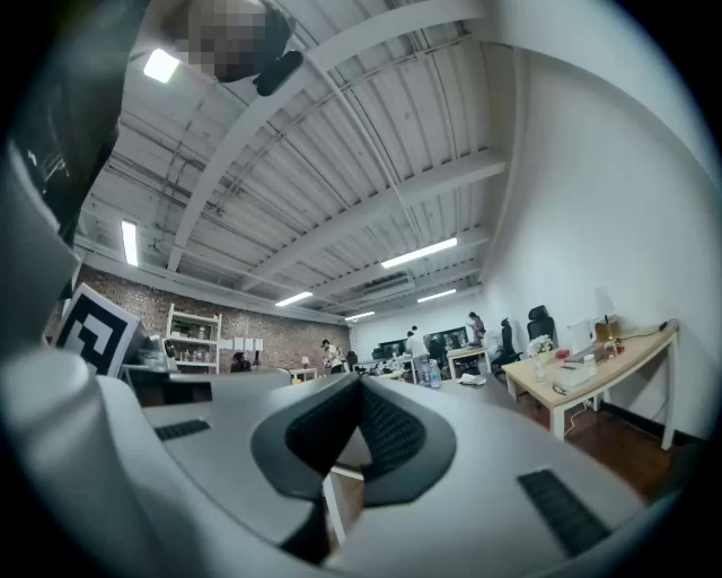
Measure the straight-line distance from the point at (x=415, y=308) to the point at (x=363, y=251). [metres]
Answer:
3.20
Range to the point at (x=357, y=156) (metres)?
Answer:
1.63
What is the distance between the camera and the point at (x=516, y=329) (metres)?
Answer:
2.83
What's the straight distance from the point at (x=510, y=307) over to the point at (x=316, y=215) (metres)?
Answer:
4.21
